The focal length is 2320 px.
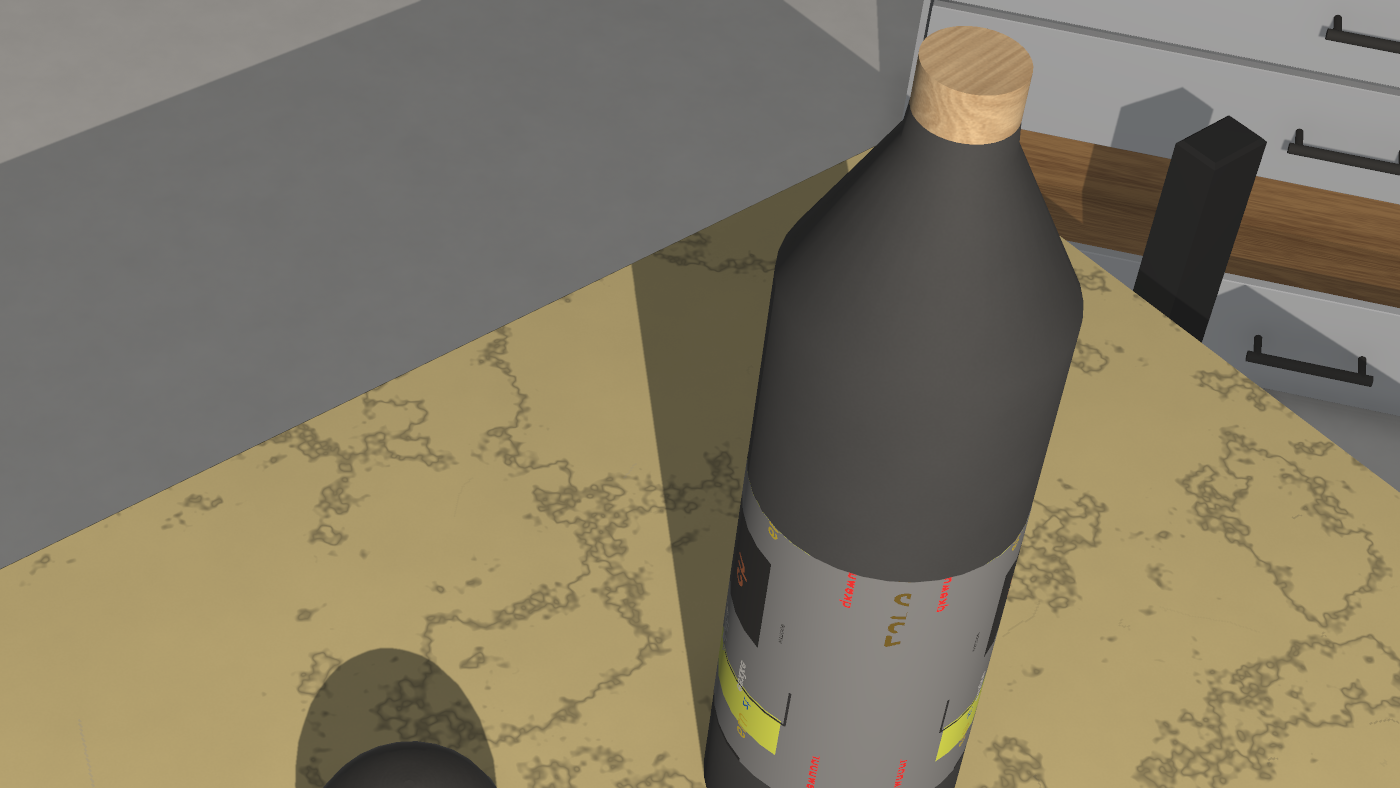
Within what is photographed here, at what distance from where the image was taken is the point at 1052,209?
2.510 m

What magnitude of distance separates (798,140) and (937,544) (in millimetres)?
1931

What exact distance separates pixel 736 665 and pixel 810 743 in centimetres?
3.5

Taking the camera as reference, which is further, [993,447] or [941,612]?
[941,612]

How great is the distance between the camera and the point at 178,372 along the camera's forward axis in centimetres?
223.6

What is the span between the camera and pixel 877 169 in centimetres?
62.4

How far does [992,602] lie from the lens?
0.710 meters

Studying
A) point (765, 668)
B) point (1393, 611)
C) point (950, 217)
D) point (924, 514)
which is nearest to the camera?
point (950, 217)

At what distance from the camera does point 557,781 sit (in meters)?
0.808

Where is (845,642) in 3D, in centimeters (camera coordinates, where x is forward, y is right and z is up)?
(70.2, 4.4, -7.5)

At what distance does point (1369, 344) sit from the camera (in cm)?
227.2

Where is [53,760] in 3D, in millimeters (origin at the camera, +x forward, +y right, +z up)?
(796, -221, -126)

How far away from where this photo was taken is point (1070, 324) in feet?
2.111

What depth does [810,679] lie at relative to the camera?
28.32 inches

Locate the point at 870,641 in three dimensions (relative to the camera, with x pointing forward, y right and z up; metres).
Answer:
(0.700, 0.051, -0.075)

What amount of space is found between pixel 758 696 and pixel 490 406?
237 mm

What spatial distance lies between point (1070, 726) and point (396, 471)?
275mm

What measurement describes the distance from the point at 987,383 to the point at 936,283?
0.032 meters

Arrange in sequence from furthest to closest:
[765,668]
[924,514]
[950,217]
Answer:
[765,668] > [924,514] > [950,217]

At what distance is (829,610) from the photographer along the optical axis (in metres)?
0.695

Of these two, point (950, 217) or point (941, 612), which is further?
point (941, 612)

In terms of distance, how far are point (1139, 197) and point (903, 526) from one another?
1925 millimetres

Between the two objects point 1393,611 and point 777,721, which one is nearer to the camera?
point 777,721
